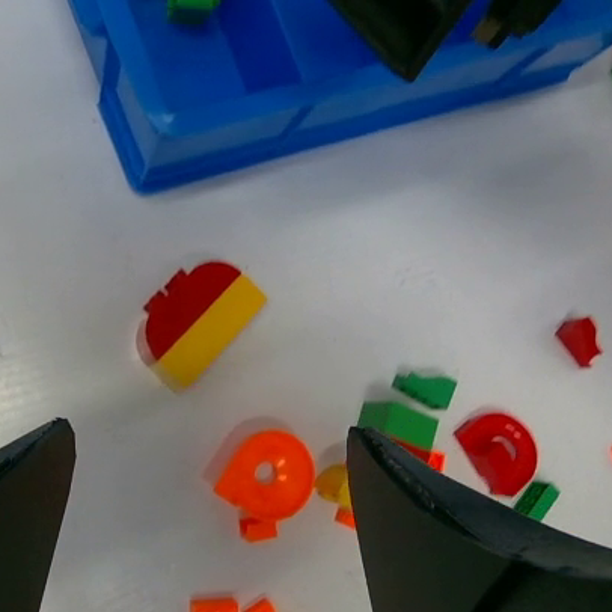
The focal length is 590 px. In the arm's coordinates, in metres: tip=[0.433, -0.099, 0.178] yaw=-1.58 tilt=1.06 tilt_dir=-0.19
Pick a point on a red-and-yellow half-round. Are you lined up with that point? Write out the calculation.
Red-and-yellow half-round: pixel (199, 320)
Where the gripper would land, going straight down: (128, 443)
Offset right in the image ≈ 0.028 m
Offset up in the image ≈ 0.060 m
Image right, in the arm's axes = (cos(yaw), sin(yaw)) = (cos(-1.58), sin(-1.58)) = (-0.009, -1.000)
Image up, in the arm's axes = (-sin(yaw), cos(yaw)) = (1.000, -0.009)
Move = offset right * image right + offset up * image up = 0.028 * (-0.009, -1.000) + 0.060 * (1.000, -0.009) = (0.060, -0.029) m
Goal = tip + move = (0.433, -0.099) + (0.060, -0.029) = (0.493, -0.128) m
Length of the move = sqrt(0.060^2 + (-0.029)^2) = 0.067 m
Lined up (within 0.02 m)? 0.067 >= 0.02, so no
